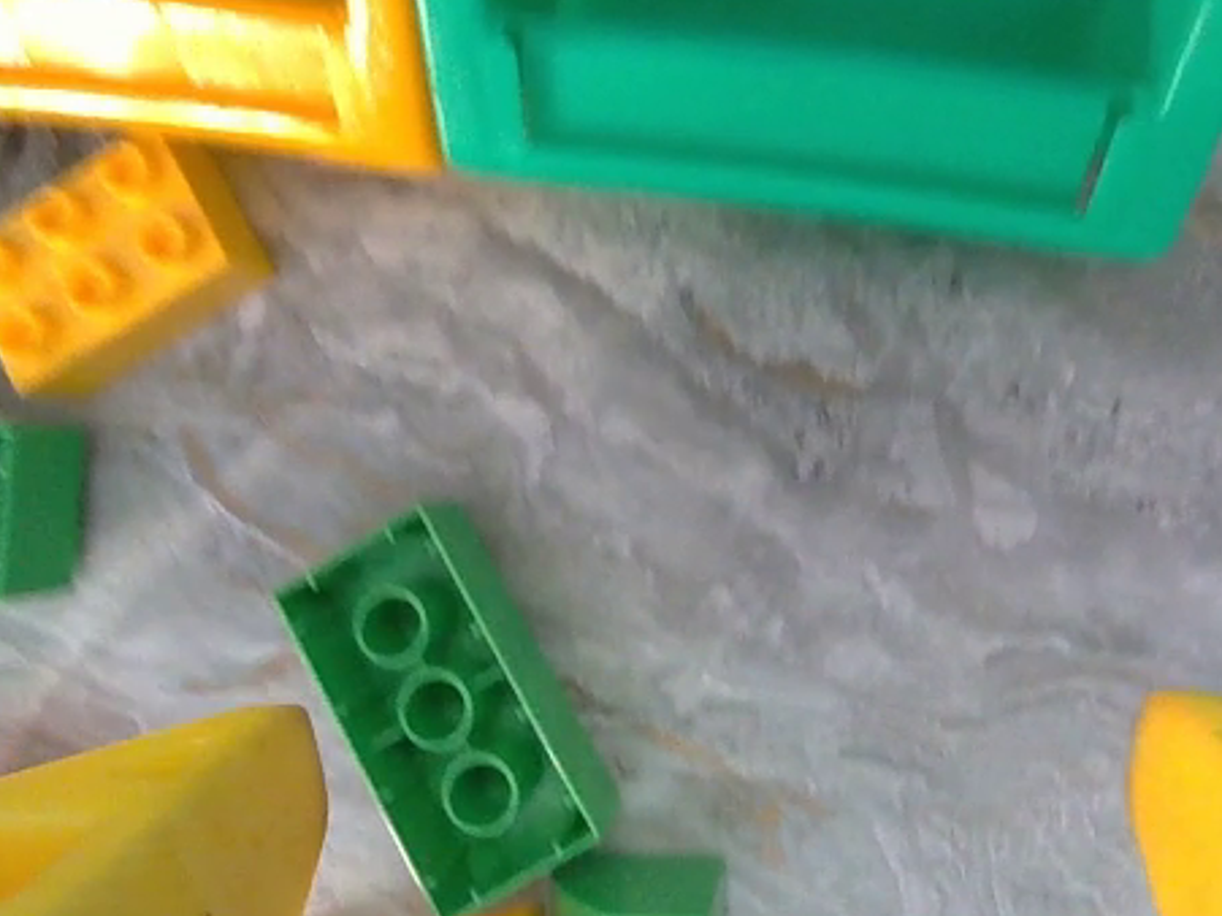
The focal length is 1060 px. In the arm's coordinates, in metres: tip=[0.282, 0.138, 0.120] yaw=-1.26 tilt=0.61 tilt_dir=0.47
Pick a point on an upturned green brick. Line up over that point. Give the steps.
Upturned green brick: at (445, 711)
Where the gripper would land: (789, 631)
Error right in the picture ≈ -0.061 m
Error up in the picture ≈ -0.012 m
Picture right, in the arm's axes = (cos(yaw), sin(yaw)) = (cos(-1.26), sin(-1.26)) = (0.306, -0.952)
Picture up, in the arm's axes = (-sin(yaw), cos(yaw)) = (0.952, 0.306)
Move = error right × picture right + error up × picture up = -0.061 × (0.306, -0.952) + (-0.012) × (0.952, 0.306) = (-0.030, 0.054) m
Goal = tip + move = (0.282, 0.138) + (-0.030, 0.054) = (0.252, 0.192) m
Length of the move = √((-0.030)² + 0.054²) = 0.062 m
Lined up before moving (within 0.02 m)? 0.062 ≥ 0.02, so no
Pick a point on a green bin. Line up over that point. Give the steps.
Green bin: at (849, 79)
Where the gripper would land: (789, 631)
Error right in the picture ≈ 0.014 m
Error up in the picture ≈ 0.086 m
Picture right, in the arm's axes = (cos(yaw), sin(yaw)) = (cos(-1.26), sin(-1.26)) = (0.306, -0.952)
Picture up, in the arm's axes = (-sin(yaw), cos(yaw)) = (0.952, 0.306)
Move = error right × picture right + error up × picture up = 0.014 × (0.306, -0.952) + 0.086 × (0.952, 0.306) = (0.086, 0.013) m
Goal = tip + move = (0.282, 0.138) + (0.086, 0.013) = (0.368, 0.151) m
Length of the move = √(0.086² + 0.013²) = 0.087 m
Lined up before moving (within 0.02 m)? 0.087 ≥ 0.02, so no
